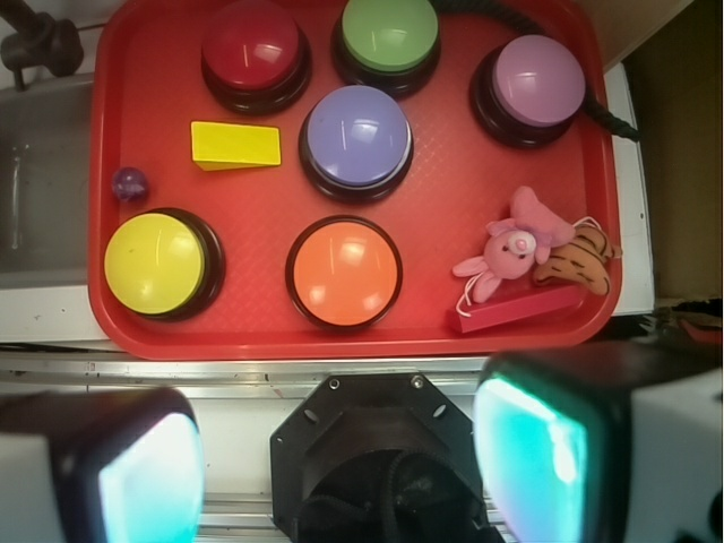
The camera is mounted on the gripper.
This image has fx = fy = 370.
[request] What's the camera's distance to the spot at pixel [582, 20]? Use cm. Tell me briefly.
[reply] About 27.8 centimeters.
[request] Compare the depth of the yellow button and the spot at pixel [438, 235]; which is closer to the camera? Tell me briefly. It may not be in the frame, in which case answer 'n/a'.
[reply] The yellow button is in front.
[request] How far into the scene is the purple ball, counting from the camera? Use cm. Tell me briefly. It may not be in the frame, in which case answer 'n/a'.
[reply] About 27.2 centimeters.
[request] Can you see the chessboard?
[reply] no
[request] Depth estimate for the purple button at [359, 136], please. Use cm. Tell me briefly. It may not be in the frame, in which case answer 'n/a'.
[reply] The camera is 25.7 centimeters from the purple button at [359, 136].
